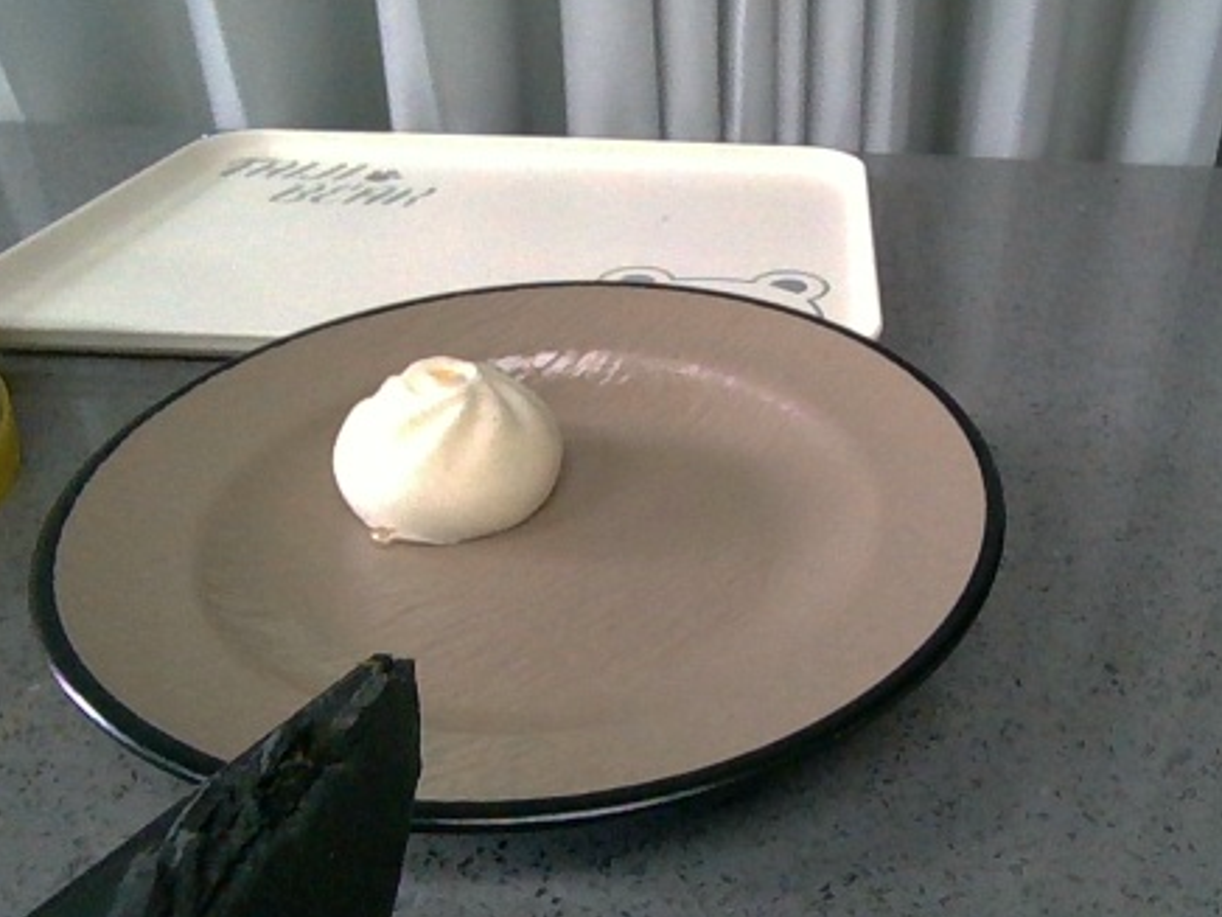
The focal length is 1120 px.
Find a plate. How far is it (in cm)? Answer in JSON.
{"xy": [760, 551], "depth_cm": 29.1}
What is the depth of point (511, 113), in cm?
71.6
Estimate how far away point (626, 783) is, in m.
0.190
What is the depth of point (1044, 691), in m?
0.281
